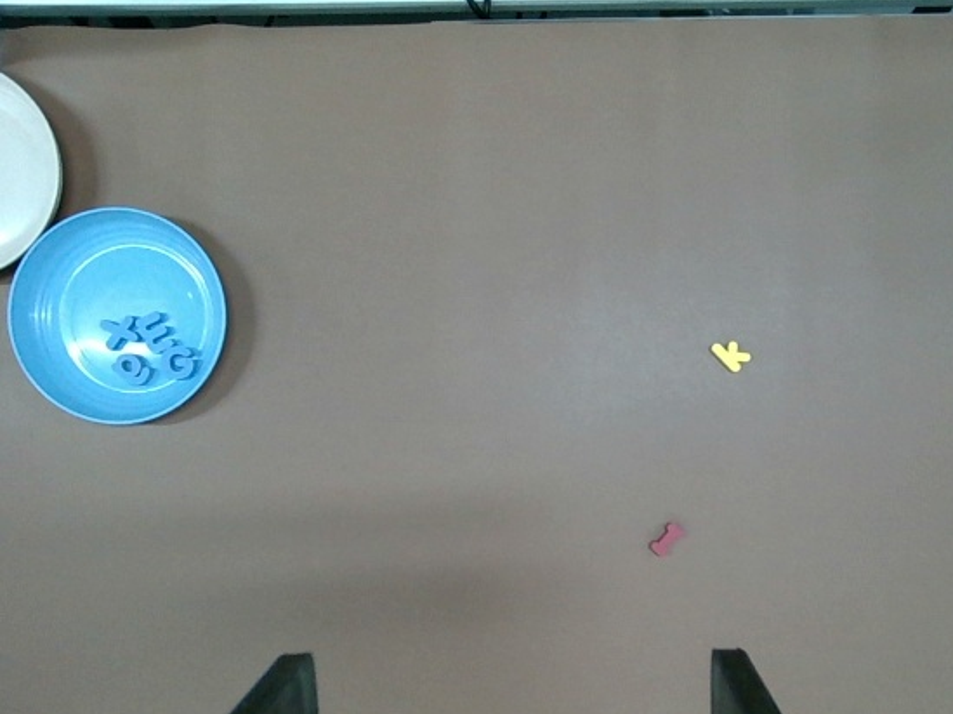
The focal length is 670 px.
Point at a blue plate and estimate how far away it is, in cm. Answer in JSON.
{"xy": [70, 277], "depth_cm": 62.4}
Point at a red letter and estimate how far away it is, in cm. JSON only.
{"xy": [663, 541], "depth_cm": 63.3}
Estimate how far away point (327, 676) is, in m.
0.638
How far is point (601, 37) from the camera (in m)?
0.631
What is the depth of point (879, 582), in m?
0.640
